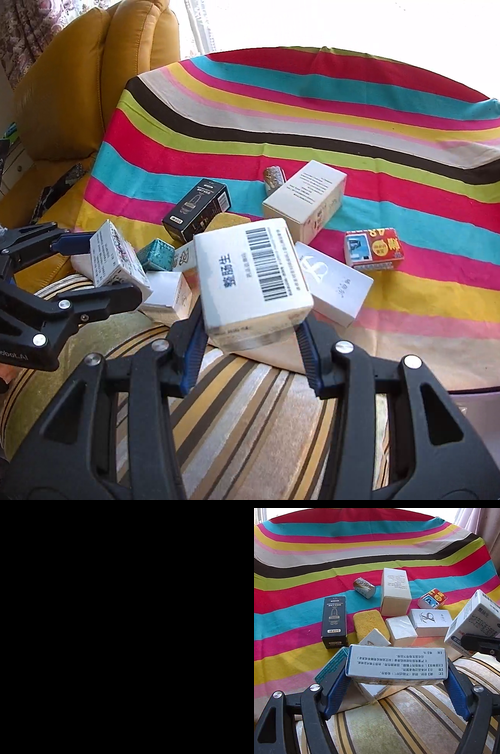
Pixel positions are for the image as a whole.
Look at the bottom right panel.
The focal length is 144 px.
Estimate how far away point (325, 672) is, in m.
0.159
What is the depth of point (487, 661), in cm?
21.8
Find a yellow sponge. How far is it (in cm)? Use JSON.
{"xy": [371, 623], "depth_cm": 22.8}
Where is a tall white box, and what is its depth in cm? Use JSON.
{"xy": [395, 592], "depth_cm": 25.3}
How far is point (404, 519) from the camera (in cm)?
54.8
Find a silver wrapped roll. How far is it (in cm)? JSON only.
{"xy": [364, 588], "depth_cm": 28.5}
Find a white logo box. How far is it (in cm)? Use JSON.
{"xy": [431, 620], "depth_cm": 25.2}
